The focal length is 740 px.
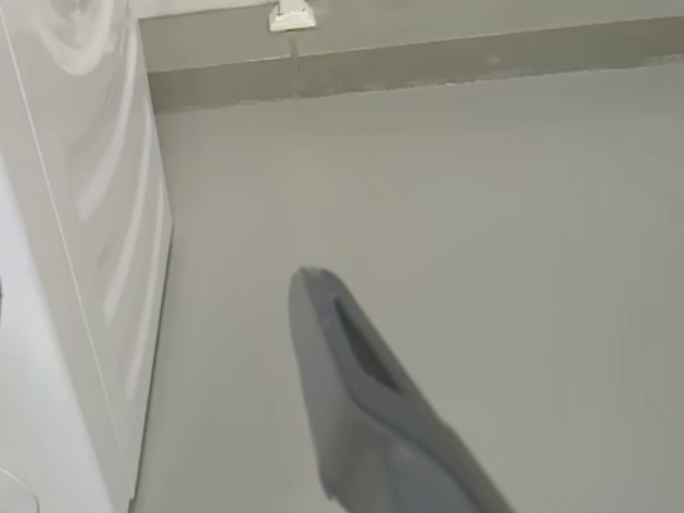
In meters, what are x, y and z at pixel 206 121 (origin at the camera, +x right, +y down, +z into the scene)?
(-0.192, -0.195, 1.053)

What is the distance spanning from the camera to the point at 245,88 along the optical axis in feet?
3.42

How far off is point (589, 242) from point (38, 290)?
1.984ft

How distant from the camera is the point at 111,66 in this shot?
530 mm

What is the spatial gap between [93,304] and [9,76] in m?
0.19

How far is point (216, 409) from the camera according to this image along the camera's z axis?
65.3 centimetres

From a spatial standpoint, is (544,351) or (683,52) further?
(683,52)

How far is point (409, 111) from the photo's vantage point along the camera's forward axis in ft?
3.46

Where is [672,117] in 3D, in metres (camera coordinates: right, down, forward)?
(0.386, -0.173, 1.012)

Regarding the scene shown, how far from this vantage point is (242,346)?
0.71m

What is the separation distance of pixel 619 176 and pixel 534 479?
16.83 inches

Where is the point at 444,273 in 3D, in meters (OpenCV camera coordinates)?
(0.095, 0.014, 0.791)

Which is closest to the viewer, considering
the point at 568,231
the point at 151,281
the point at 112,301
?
the point at 112,301

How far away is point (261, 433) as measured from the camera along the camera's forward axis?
2.085 ft

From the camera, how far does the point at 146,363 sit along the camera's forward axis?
2.086ft

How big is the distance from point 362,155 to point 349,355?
2.893 feet

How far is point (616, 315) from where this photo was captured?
2.448 feet

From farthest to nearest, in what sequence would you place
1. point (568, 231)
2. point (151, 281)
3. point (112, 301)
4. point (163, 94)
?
point (163, 94), point (568, 231), point (151, 281), point (112, 301)

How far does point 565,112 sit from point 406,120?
19.1cm

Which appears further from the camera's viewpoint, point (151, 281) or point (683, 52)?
point (683, 52)

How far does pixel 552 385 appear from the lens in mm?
684

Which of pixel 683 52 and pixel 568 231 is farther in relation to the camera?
pixel 683 52

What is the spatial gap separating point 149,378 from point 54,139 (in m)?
0.31
